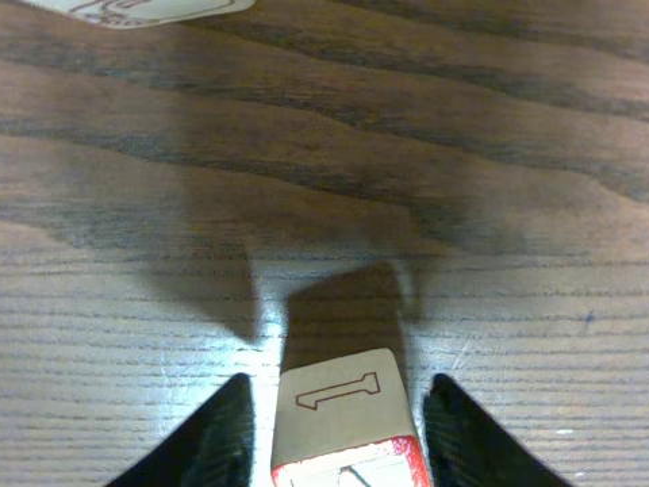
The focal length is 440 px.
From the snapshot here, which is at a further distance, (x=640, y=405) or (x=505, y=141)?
(x=640, y=405)

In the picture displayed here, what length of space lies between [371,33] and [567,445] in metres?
0.122

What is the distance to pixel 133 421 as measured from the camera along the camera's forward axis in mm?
114

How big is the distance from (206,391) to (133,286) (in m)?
0.033

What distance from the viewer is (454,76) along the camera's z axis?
0.294 feet

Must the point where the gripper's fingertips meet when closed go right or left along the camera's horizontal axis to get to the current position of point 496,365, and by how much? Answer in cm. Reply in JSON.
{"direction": "right", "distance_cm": 4.3}

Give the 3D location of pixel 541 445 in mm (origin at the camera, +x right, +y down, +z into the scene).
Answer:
(62, 58, 122)

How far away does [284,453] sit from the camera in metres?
0.082

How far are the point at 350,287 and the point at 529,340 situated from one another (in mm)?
49

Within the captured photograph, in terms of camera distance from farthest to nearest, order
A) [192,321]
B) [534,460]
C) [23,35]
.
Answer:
[192,321] → [23,35] → [534,460]

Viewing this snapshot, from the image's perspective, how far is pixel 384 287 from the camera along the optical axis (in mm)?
104

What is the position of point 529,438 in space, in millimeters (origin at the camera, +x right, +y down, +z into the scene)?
(58, 55, 121)

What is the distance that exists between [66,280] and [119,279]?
0.012 meters

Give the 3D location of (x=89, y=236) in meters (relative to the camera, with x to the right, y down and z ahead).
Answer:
(-0.052, -0.002, 0.098)

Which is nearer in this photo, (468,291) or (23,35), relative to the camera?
(23,35)

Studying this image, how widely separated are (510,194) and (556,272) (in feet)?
0.079

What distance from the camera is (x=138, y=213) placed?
0.097 meters

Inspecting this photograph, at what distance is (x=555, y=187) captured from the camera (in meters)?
0.098

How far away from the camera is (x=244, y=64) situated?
0.287ft

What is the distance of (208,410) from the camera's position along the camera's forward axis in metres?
0.076

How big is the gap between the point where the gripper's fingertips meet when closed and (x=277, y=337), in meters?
0.021

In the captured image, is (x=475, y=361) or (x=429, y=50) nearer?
(x=429, y=50)

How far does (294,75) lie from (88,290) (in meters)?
0.067

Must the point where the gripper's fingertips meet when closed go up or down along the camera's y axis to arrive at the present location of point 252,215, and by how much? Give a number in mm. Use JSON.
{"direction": "up", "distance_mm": 40}

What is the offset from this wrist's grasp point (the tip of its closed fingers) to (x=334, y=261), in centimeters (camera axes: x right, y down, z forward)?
(0.1, -3.0, 0.7)

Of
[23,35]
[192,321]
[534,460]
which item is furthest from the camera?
[192,321]

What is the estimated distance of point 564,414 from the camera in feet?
0.391
